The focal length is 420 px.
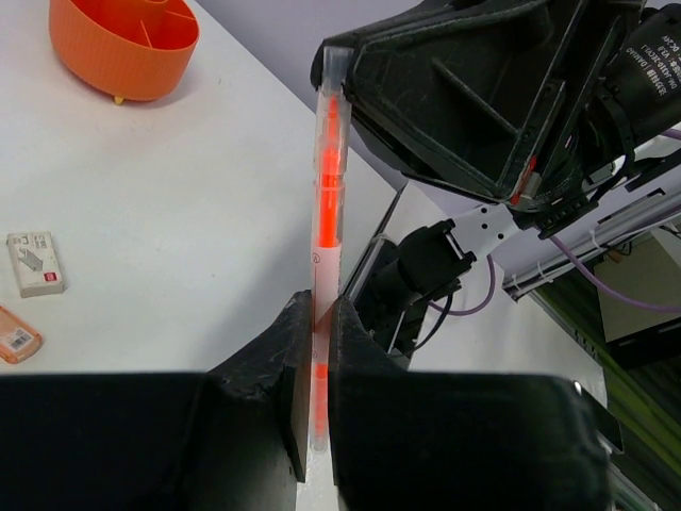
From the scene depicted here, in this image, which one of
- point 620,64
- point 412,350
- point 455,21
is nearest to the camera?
point 455,21

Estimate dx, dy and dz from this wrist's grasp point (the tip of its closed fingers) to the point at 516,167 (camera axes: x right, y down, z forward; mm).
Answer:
(71, -51, 4)

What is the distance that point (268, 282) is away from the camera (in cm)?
49.8

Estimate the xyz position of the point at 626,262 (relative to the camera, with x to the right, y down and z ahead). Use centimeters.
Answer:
(225.0, 2.4, 325.6)

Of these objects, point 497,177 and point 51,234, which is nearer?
point 497,177

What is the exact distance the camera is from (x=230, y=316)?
446 mm

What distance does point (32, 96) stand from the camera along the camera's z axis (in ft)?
1.433

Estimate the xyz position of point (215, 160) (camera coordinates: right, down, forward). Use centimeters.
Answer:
(-16.3, -12.9, 54.4)

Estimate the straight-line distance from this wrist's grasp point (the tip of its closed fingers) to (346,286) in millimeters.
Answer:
426

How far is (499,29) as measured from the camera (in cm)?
14.1

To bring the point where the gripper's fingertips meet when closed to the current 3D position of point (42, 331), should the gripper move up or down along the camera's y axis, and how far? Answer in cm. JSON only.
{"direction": "down", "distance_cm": 4.2}

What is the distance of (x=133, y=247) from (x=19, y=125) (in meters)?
0.165

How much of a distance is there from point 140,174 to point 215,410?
48.9 centimetres

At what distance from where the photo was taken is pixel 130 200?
0.444 m

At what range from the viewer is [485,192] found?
15.5 cm

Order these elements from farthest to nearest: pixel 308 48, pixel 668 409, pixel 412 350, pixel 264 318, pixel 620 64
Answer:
pixel 668 409, pixel 308 48, pixel 412 350, pixel 264 318, pixel 620 64

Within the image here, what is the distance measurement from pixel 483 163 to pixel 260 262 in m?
0.385

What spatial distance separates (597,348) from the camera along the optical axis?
9.597 ft

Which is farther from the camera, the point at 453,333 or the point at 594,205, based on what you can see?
the point at 453,333

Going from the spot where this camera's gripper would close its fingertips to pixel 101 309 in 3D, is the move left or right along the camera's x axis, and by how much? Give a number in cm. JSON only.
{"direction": "left", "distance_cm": 20.9}

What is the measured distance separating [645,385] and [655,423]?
30.0 centimetres

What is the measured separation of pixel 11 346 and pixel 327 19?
62.9cm

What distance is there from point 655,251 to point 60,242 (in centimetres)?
377.9

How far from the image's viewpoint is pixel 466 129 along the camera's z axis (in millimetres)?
147

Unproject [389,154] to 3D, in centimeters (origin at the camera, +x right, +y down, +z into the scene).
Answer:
(1.9, -4.0, 16.0)

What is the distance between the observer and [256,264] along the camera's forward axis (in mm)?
501

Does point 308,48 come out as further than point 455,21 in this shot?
Yes
